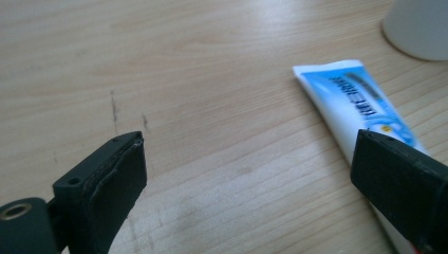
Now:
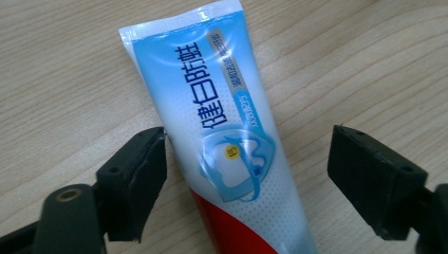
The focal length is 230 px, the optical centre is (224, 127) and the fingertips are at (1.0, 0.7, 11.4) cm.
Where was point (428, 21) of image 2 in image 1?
out of view
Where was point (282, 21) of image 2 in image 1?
[387, 75]
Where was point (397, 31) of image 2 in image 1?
out of view
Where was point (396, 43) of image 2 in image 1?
out of view
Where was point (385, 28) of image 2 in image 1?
out of view
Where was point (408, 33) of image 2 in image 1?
out of view
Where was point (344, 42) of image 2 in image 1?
[433, 90]
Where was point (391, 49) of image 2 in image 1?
out of view
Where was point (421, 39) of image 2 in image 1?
out of view
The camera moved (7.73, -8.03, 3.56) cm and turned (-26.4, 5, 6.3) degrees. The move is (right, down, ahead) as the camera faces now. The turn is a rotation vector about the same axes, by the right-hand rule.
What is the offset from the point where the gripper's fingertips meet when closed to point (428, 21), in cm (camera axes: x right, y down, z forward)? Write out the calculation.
In image 1: out of view, so can't triangulate
Estimated depth ≈ 12.1 cm
Right of the camera = (x − centre x) × depth ÷ focal length = (428 − 224) × 12.1 ÷ 230 = 10.7 cm
Down from the camera = (y − centre y) × depth ÷ focal length = (21 − 127) × 12.1 ÷ 230 = -5.6 cm
From the fingertips = (right, down, depth) − fingertips = (10.7, -5.6, 12.1) − (1.0, 0.7, 11.4) = (9.7, -6.3, 0.7) cm
Between the fingers? no
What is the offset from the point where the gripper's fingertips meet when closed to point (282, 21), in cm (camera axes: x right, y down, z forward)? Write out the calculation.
In image 1: (387, 75)
Lens distortion: small
Without the rotation = (387, 75) rotated by (26.4, -5, -6.3) degrees = (382, -74)
Disparity in x = 382 − 282 = 100 px
Pixels from centre = 382 − 224 = 158 px
Depth = (focal length × move right − pixels from centre × move ahead) ÷ disparity = (230 × 7.73 − 158 × 3.56) ÷ 100 = (1777.9 − 562.48) ÷ 100 = 1215.42 ÷ 100 = 12.2 cm
Right of the camera = (x − centre x) × depth ÷ focal length = (282 − 224) × 12.2 ÷ 230 = 3.1 cm
Down from the camera = (y − centre y) × depth ÷ focal length = (21 − 127) × 12.2 ÷ 230 = -5.6 cm
From the fingertips = (right, down, depth) − fingertips = (3.1, -5.6, 12.2) − (1.0, 0.7, 11.4) = (2.1, -6.3, 0.8) cm
Between the fingers? no
